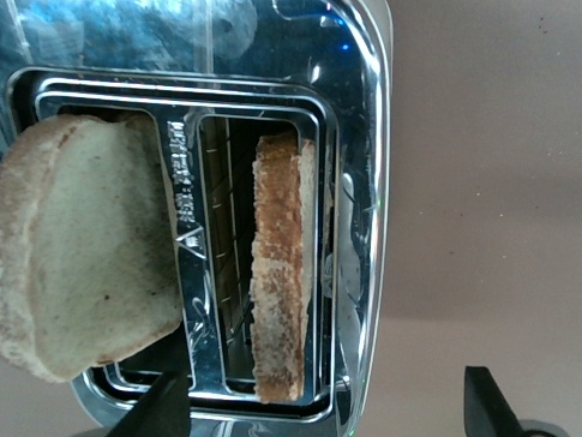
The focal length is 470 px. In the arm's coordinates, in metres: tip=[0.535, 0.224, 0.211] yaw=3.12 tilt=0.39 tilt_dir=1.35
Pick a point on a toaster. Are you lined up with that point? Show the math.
Toaster: at (237, 39)
Spot straight below the gripper: (341, 309)
Offset right in the image: about -0.028 m
Offset up in the image: about 0.110 m
Image right, in the arm's axes = (cos(yaw), sin(yaw)) = (cos(3.12), sin(3.12)) = (-1.000, 0.022)
Image up, in the arm's axes = (-sin(yaw), cos(yaw)) = (-0.022, -1.000)
Move = offset right * image right + offset up * image up = -0.028 * (-1.000, 0.022) + 0.110 * (-0.022, -1.000) = (0.026, -0.111) m
Goal = tip + move = (0.535, 0.224) + (0.026, -0.111) = (0.561, 0.113) m
Distance to move = sqrt(0.026^2 + (-0.111)^2) = 0.114 m
Lined up (within 0.02 m)? 0.114 >= 0.02, so no
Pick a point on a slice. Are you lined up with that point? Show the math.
Slice: at (79, 291)
Spot straight below the gripper: (341, 309)
Offset right in the image: about -0.091 m
Offset up in the image: about 0.029 m
Image right, in the arm's axes = (cos(yaw), sin(yaw)) = (cos(3.12), sin(3.12)) = (-1.000, 0.022)
Image up, in the arm's axes = (-sin(yaw), cos(yaw)) = (-0.022, -1.000)
Move = offset right * image right + offset up * image up = -0.091 * (-1.000, 0.022) + 0.029 * (-0.022, -1.000) = (0.090, -0.031) m
Goal = tip + move = (0.535, 0.224) + (0.090, -0.031) = (0.625, 0.193) m
Distance to move = sqrt(0.090^2 + (-0.031)^2) = 0.095 m
Lined up (within 0.02 m)? 0.095 >= 0.02, so no
